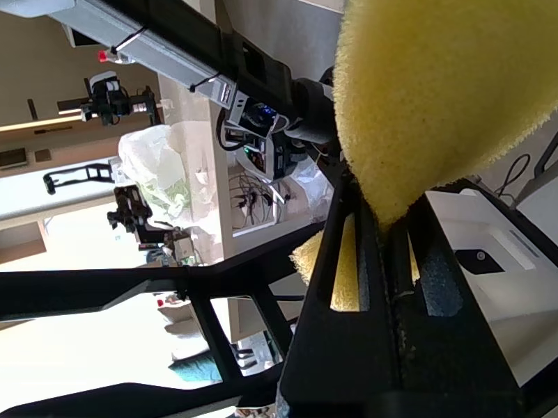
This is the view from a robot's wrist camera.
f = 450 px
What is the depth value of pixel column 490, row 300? 299 millimetres
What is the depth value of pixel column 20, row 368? 3253 millimetres
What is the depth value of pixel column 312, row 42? 2237 millimetres
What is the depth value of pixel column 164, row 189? 1691 millimetres
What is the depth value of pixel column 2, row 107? 2741 millimetres
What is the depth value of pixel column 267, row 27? 2595 millimetres
